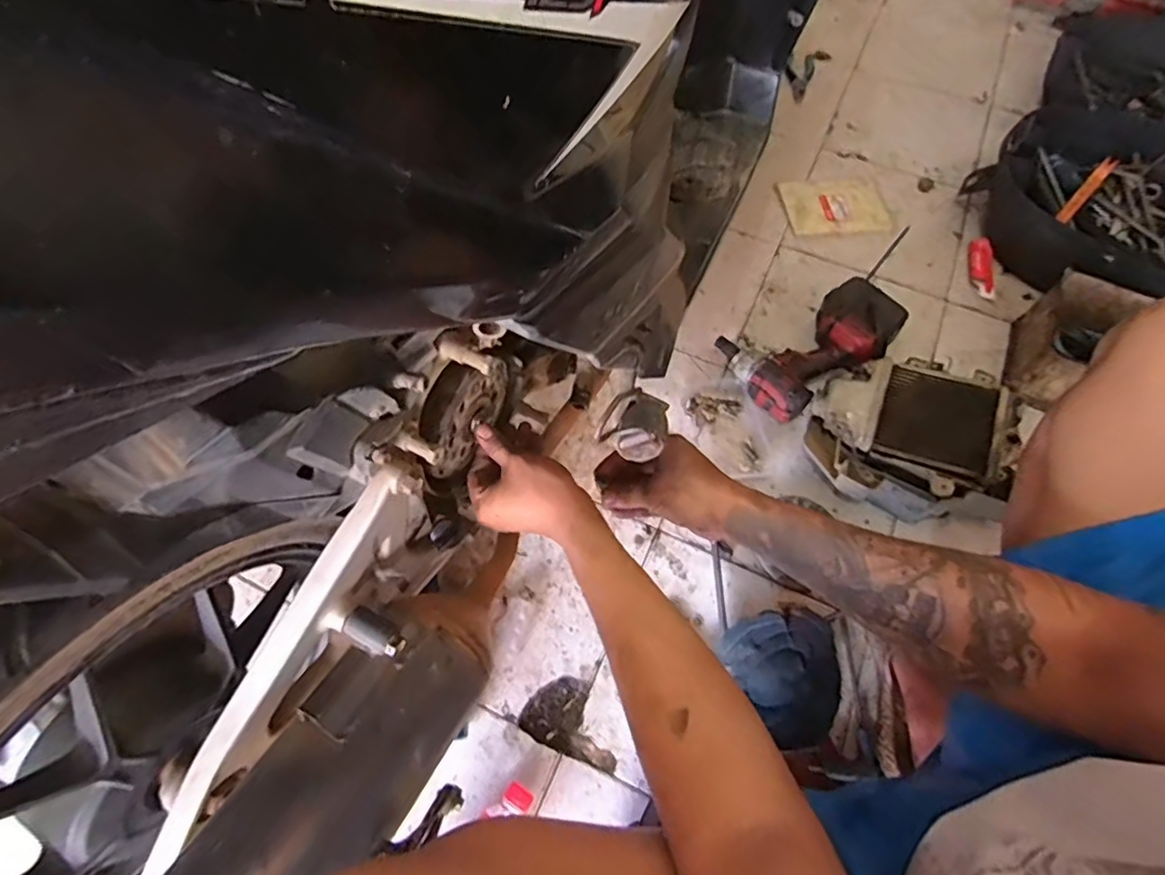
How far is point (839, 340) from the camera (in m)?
0.856
